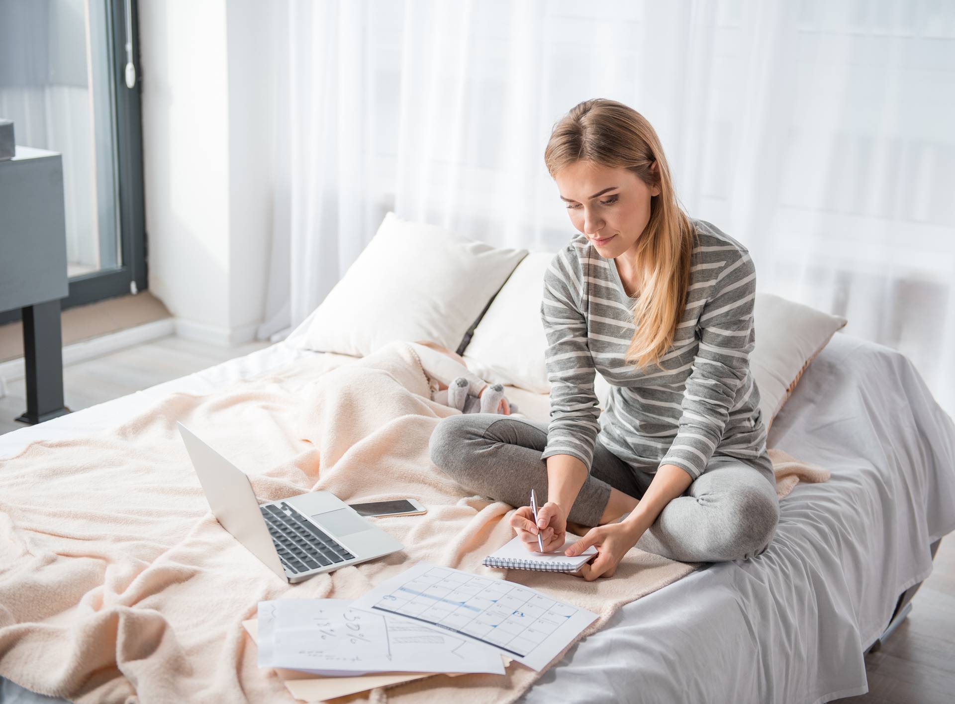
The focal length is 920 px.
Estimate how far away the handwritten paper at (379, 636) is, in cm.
116.8
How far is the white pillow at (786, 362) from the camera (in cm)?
208.0
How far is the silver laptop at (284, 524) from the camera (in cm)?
143.9
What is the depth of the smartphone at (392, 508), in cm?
159.5
